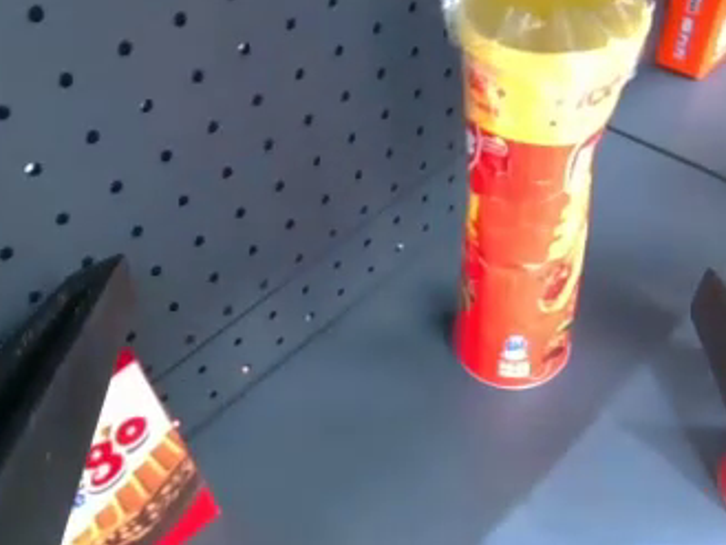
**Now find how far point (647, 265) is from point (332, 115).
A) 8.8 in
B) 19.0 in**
A) 8.8 in

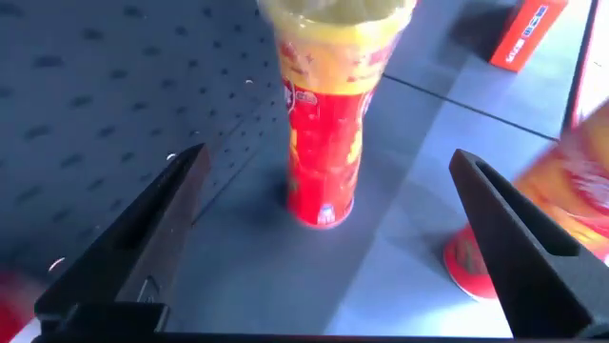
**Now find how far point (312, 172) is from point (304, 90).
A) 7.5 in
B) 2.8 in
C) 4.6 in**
B) 2.8 in

